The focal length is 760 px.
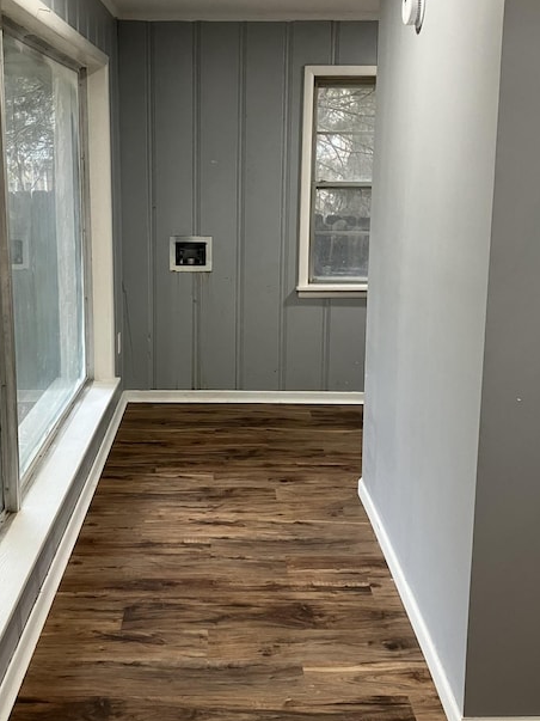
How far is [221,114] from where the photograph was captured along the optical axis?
4.36 m

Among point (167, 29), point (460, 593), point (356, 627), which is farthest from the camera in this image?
point (167, 29)

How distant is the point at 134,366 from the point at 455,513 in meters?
3.00

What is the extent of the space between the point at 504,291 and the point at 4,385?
1577 mm

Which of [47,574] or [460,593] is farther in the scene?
[47,574]

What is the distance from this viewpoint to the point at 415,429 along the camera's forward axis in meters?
2.47

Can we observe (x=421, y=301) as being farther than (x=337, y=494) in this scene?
No

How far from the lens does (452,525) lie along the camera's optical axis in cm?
209

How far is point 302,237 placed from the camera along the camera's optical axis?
4.55 m

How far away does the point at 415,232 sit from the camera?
2432mm

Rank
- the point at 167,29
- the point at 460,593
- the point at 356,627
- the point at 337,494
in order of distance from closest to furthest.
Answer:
the point at 460,593 → the point at 356,627 → the point at 337,494 → the point at 167,29

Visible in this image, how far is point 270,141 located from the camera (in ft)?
14.5

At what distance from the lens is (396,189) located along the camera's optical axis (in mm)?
2688

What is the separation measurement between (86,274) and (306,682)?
2.50m

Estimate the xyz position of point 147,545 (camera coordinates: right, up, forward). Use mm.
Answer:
(-482, -723, 2996)

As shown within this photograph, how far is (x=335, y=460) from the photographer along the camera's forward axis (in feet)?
12.9

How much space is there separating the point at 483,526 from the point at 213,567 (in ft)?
4.11

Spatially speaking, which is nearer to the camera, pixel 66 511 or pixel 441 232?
pixel 441 232

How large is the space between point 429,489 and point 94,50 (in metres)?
2.48

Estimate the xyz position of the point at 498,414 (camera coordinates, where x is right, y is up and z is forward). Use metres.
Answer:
(0.54, -0.13, 1.84)

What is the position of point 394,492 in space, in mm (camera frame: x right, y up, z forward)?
(448, -471, 2799)

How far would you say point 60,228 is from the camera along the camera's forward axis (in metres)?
3.41

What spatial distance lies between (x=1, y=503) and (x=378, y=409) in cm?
145
